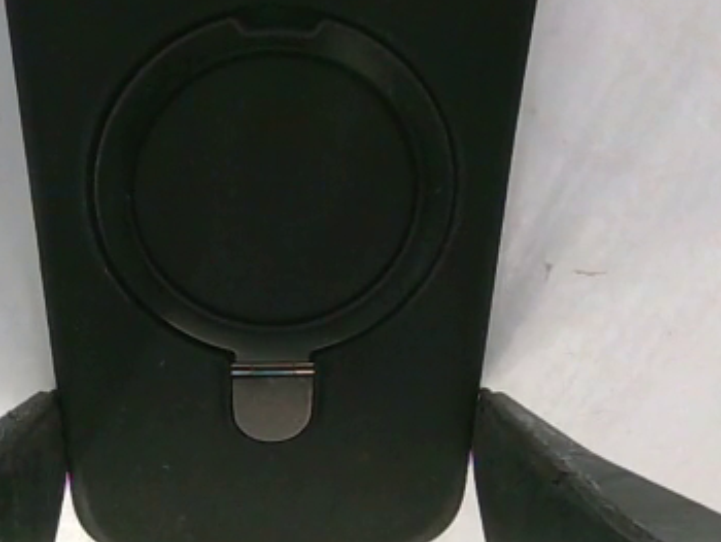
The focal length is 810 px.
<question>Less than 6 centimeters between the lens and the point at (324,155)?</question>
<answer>Nope.</answer>
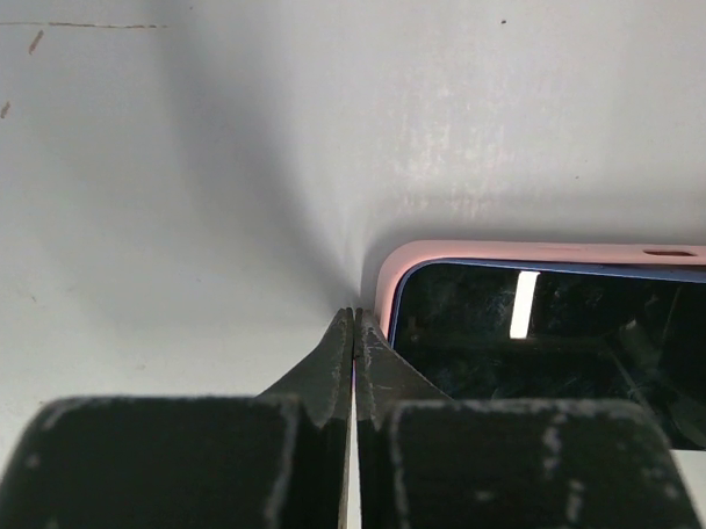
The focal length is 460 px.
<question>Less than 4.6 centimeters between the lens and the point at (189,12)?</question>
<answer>Nope.</answer>
